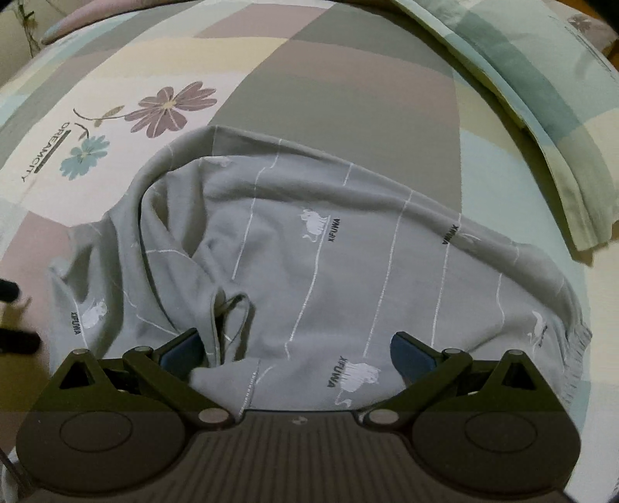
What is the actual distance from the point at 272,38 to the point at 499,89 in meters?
0.327

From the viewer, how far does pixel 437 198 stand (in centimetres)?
21.3

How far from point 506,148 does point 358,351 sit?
0.952ft

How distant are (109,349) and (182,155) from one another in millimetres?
151

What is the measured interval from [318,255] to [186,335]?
0.330ft

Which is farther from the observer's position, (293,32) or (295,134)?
(293,32)

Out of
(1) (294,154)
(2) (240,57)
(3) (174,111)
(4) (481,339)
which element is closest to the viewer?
(4) (481,339)

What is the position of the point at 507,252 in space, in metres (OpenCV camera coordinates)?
(0.158, -0.011, 0.178)

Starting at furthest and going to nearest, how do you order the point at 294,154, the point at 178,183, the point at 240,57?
the point at 240,57 → the point at 294,154 → the point at 178,183

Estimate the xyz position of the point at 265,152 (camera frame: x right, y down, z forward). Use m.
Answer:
(-0.027, -0.093, 0.221)

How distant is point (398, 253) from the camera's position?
0.192 metres

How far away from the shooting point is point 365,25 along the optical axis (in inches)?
14.51

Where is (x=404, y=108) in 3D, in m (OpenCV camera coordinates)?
(0.113, -0.168, 0.260)

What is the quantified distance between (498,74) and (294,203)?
0.325m

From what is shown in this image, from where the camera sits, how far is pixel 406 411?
0.059 m

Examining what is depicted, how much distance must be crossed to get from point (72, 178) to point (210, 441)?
0.316 meters

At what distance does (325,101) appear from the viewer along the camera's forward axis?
260 millimetres

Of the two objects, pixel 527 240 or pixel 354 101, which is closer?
pixel 527 240

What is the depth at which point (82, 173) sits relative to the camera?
0.757ft

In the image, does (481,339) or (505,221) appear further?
(505,221)

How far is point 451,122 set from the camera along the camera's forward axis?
10.13 inches

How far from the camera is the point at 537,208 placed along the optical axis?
217 mm

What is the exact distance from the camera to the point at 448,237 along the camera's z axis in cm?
19.5
